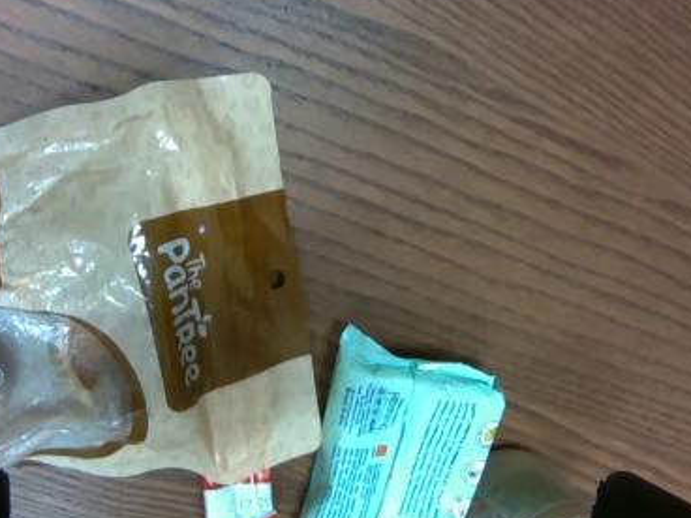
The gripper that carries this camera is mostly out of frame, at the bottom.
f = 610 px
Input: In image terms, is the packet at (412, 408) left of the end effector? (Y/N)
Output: N.
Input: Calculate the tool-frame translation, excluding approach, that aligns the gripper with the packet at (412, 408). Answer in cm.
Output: 4.3 right and 7.9 down
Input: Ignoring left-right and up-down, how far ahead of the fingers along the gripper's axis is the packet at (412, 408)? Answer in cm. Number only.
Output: 13.1
